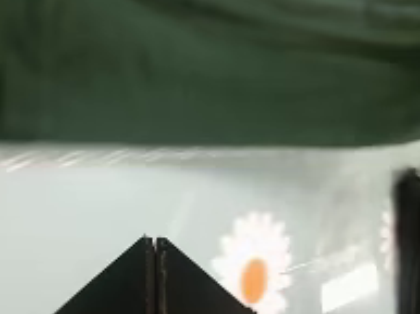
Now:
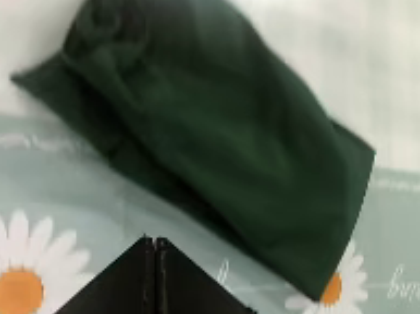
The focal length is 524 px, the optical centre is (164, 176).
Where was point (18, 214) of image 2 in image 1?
out of view
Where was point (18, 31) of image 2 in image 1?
out of view
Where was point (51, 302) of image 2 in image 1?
out of view
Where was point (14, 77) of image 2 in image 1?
out of view
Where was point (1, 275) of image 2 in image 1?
out of view
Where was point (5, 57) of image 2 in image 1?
out of view
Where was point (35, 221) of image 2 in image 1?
out of view
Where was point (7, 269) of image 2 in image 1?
out of view
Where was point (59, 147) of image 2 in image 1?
out of view
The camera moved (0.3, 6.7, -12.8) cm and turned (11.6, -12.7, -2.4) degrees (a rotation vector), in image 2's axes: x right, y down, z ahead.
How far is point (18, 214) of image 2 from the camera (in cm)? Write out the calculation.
In image 1: out of view, so can't triangulate
Depth by eye ≈ 37.1 cm
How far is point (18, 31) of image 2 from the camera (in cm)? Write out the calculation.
In image 1: out of view, so can't triangulate
Depth by eye ≈ 39.3 cm
